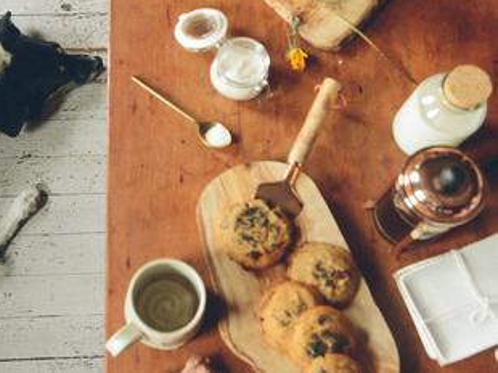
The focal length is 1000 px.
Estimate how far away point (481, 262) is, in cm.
107.2
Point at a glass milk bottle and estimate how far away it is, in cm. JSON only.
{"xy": [444, 110], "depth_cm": 102.4}
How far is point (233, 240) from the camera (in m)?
1.058
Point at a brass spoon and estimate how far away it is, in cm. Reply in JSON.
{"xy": [204, 129], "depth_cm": 114.1}
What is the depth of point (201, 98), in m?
1.161
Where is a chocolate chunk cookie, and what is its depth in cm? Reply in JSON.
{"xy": [326, 272], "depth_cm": 104.3}
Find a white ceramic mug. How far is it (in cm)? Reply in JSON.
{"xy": [161, 307], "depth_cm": 103.7}
